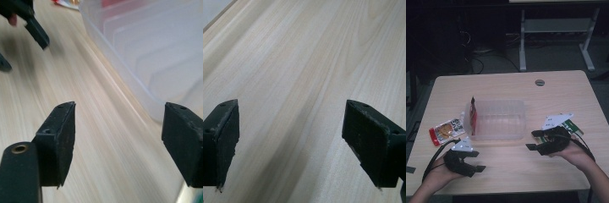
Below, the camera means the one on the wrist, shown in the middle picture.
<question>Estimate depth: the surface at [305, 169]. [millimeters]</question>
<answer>128 mm.</answer>
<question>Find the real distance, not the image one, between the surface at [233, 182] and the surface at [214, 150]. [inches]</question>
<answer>2.6 in.</answer>
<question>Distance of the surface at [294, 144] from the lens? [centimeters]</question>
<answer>13.3 cm.</answer>
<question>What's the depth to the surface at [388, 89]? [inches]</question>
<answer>6.9 in.</answer>
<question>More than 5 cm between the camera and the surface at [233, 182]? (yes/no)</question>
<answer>Yes.</answer>
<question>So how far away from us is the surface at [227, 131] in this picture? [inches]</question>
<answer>2.9 in.</answer>
